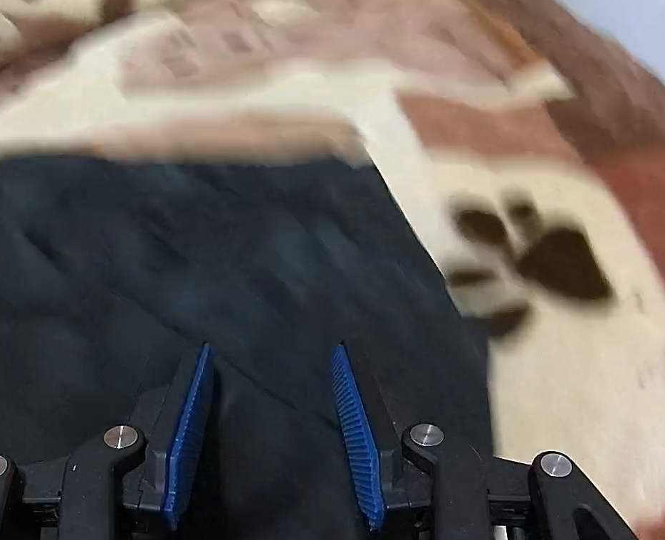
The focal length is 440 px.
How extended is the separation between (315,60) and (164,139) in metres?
0.206

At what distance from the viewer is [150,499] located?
61 millimetres

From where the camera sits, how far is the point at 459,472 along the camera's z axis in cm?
6.9

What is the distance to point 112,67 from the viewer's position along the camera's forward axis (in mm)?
459

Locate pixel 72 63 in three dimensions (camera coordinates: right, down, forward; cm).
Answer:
(-35.1, -28.5, 47.7)

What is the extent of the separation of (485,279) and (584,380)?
0.086m

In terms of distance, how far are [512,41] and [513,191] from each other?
0.293 m

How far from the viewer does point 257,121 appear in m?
0.362

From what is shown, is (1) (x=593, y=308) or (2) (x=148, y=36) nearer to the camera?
(1) (x=593, y=308)

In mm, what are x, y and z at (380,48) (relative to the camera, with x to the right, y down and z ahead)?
(64, -260, 473)

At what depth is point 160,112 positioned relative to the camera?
1.244ft

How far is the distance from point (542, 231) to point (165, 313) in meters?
0.245

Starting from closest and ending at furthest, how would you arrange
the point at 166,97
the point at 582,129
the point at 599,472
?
the point at 599,472 < the point at 582,129 < the point at 166,97

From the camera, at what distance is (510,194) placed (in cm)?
29.9

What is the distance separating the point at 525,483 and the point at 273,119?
0.350m

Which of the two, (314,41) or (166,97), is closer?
(166,97)

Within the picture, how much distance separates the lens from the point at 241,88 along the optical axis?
1.320 feet

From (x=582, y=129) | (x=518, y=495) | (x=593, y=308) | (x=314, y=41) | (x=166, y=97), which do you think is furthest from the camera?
(x=314, y=41)

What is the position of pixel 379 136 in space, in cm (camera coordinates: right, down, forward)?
(4.0, -10.7, 34.5)

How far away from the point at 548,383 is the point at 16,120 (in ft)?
1.757

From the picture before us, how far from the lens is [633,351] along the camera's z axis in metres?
0.210

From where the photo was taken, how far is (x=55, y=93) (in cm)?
41.2

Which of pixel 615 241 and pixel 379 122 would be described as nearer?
pixel 615 241
